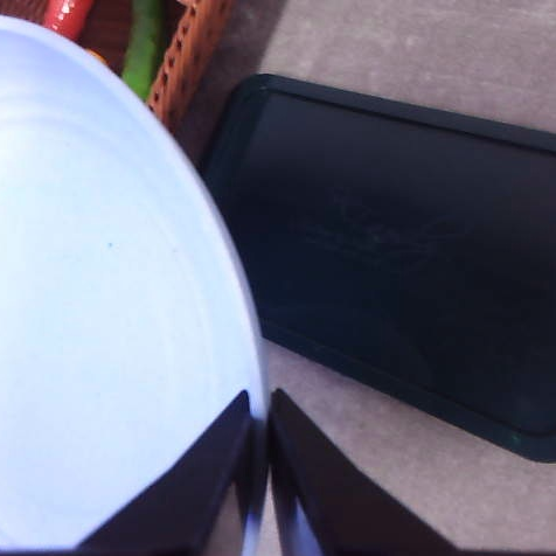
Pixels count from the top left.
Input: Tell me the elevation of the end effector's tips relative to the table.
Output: I'd estimate 18.1 centimetres.
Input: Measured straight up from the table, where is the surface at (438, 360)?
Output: It's 0.0 centimetres up.
